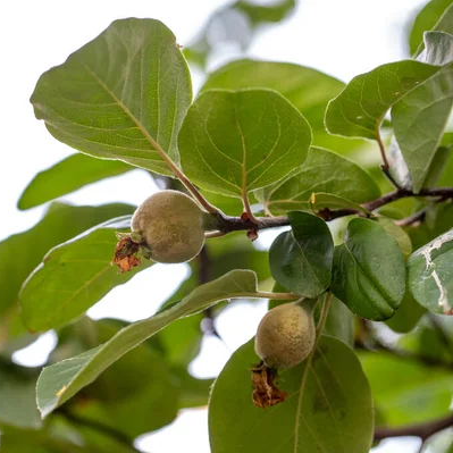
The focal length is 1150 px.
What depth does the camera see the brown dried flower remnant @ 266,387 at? 0.417 m
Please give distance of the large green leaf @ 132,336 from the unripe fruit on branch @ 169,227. 0.041 m
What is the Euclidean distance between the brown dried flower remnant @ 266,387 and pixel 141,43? 0.131 m
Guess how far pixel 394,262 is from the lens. 0.399 m
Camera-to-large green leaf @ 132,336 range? 0.393 m
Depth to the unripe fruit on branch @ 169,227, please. 0.404 m
